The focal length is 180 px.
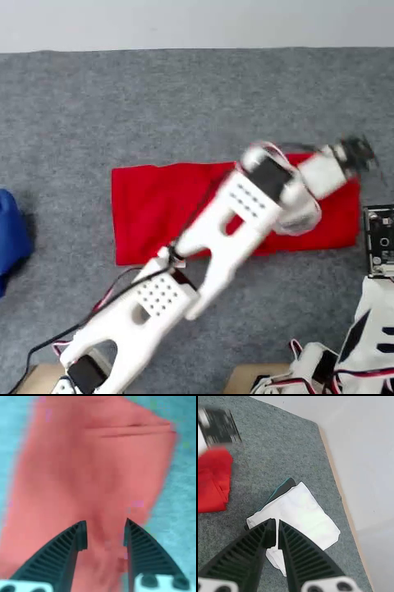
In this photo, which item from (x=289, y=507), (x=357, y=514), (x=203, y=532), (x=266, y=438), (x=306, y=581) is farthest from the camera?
(x=357, y=514)

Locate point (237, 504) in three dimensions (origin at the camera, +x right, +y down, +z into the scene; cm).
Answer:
(-11.9, 2.0, 36.8)

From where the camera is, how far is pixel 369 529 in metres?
0.538

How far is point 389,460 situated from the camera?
49.9 cm

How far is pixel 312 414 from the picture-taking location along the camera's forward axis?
0.645 m

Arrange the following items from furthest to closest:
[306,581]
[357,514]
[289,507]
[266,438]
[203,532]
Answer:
[357,514], [266,438], [289,507], [203,532], [306,581]

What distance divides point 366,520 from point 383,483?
11.3 cm

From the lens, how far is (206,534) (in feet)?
1.018

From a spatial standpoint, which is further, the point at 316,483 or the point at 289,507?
the point at 316,483

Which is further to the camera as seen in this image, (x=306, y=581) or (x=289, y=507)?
(x=289, y=507)

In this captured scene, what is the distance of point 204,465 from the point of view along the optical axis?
34.0 centimetres

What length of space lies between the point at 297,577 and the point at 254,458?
396mm

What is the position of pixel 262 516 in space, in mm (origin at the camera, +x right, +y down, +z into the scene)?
(-61, 41, 329)

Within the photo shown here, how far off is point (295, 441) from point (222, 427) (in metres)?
0.411

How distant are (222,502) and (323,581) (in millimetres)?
297

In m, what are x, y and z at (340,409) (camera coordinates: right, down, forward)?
(0.148, -0.282, 0.621)

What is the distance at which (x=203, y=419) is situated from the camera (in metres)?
0.167

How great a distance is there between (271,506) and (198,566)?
6.08 inches

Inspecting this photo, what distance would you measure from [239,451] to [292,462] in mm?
154

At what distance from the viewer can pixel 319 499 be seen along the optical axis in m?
0.521

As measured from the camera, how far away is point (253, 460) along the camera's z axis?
440 mm

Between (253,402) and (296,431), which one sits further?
(296,431)

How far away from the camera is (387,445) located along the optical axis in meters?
0.502
